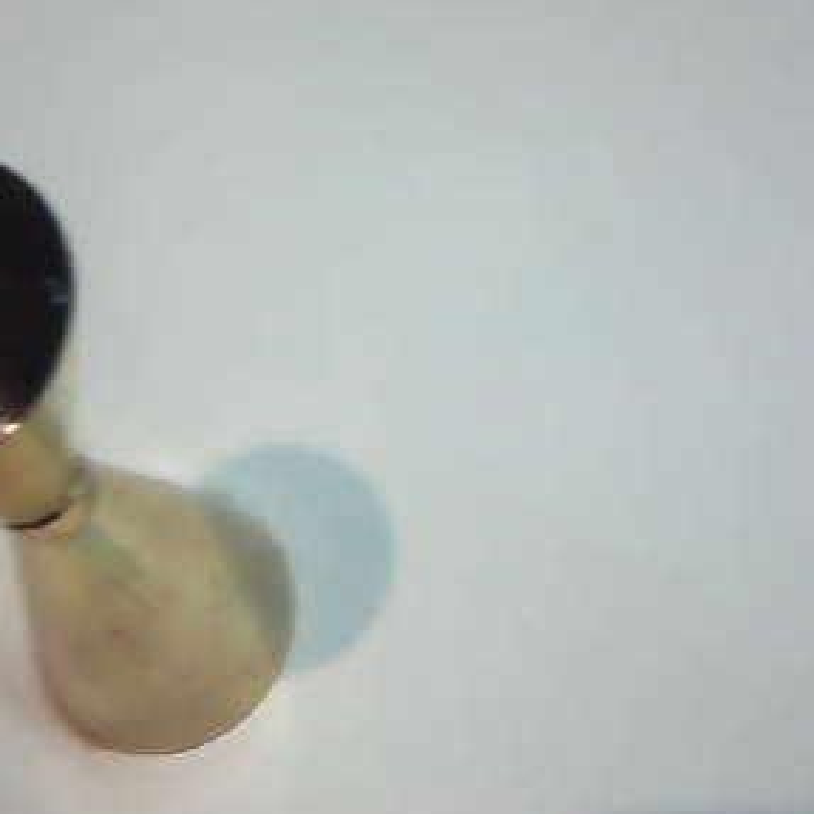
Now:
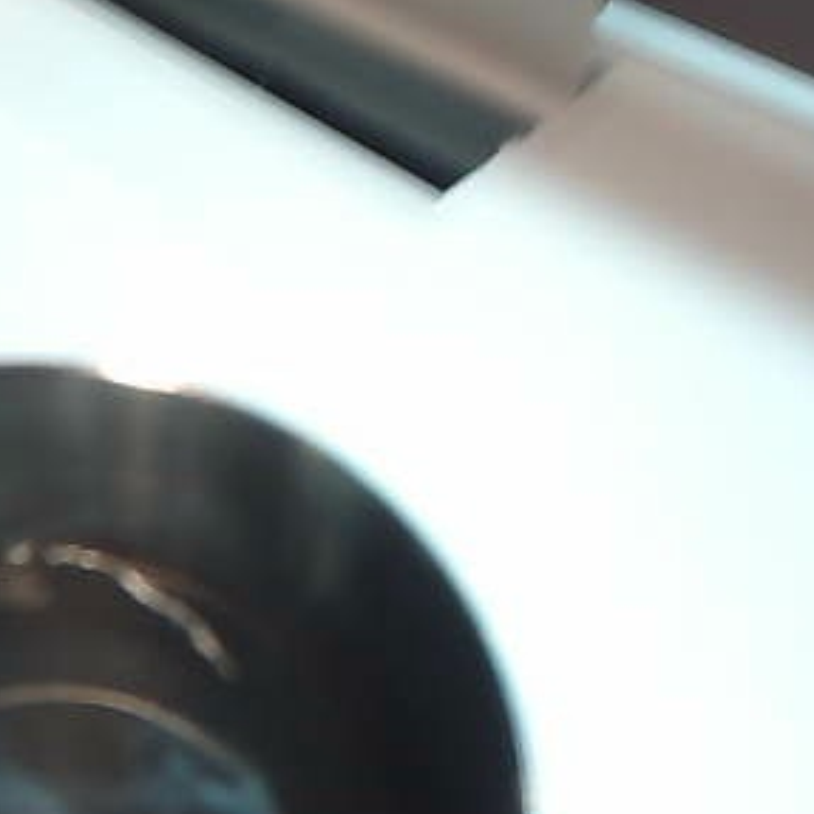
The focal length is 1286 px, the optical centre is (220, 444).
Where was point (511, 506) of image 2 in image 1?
out of view
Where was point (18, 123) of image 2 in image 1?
out of view
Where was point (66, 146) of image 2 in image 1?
out of view
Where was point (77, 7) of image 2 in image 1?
out of view
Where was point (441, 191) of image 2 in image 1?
out of view
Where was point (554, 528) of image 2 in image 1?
out of view
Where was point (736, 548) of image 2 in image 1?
out of view
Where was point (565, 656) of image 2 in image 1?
out of view
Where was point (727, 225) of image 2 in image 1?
out of view
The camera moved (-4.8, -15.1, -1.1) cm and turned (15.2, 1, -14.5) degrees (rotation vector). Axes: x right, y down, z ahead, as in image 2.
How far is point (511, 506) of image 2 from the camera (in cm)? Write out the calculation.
Same point in image 1: out of view, so can't triangulate
Estimated depth ≈ 42.6 cm
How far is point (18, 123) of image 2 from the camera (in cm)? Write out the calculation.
Same point in image 1: out of view, so can't triangulate
Estimated depth ≈ 57.6 cm
